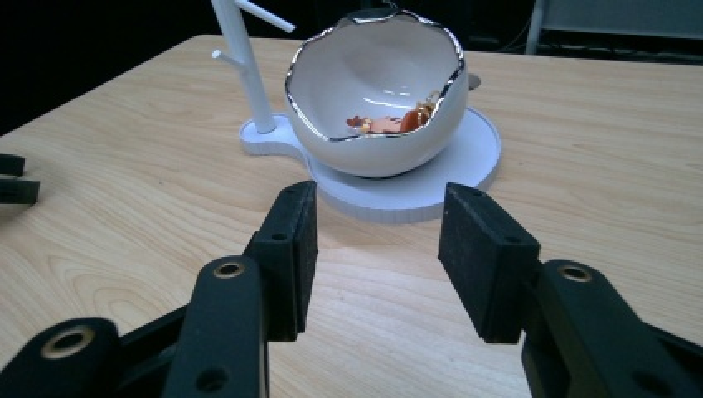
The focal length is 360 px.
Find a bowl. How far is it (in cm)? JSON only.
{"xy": [377, 78], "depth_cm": 32.4}
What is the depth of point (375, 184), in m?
0.286
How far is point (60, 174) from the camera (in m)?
0.396
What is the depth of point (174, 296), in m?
0.253
